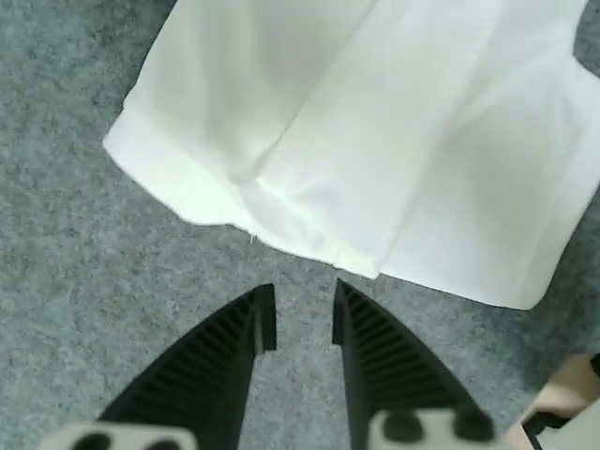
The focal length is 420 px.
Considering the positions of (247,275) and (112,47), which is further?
(247,275)

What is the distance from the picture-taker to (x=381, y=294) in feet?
0.732

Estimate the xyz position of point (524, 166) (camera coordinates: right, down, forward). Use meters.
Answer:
(0.104, -0.027, 0.195)

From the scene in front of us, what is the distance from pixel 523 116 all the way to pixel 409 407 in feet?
0.509

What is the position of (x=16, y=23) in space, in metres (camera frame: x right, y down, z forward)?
(-0.128, -0.092, 0.191)

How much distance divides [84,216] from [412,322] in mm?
182

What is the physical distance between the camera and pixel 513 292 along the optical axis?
8.50 inches

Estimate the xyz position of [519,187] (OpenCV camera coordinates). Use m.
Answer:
(0.103, -0.018, 0.198)

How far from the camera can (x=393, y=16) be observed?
0.583ft

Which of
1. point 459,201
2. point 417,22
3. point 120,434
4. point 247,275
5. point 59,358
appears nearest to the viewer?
point 120,434

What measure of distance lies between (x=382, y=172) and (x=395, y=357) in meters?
0.117

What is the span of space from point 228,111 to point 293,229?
0.209ft

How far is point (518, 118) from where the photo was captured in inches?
7.39

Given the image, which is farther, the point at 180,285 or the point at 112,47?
the point at 180,285

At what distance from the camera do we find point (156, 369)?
3.69 inches

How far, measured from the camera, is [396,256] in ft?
0.697

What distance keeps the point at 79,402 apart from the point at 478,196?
263 mm

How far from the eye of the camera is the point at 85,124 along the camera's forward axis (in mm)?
205

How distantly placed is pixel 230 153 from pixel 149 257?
7.4 centimetres

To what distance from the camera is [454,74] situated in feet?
0.600

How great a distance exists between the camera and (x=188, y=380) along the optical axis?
92 mm

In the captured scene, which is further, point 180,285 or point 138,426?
point 180,285

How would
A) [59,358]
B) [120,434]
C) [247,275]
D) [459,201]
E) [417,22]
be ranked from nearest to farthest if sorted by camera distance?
1. [120,434]
2. [417,22]
3. [459,201]
4. [247,275]
5. [59,358]
